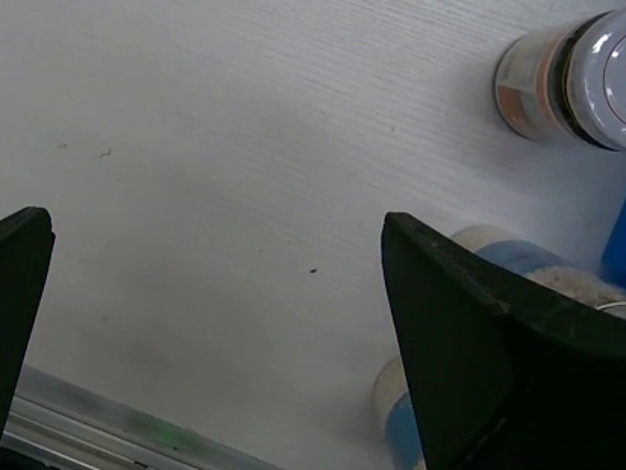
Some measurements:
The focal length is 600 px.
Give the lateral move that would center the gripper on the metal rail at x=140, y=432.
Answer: left 5.3 cm
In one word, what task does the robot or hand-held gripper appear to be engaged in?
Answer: Grasping
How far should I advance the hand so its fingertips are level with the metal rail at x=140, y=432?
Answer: 1.8 cm
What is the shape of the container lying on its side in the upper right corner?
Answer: Cylindrical
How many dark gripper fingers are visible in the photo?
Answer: Two gripper fingers
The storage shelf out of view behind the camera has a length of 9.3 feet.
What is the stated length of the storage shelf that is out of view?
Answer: 9.3 feet
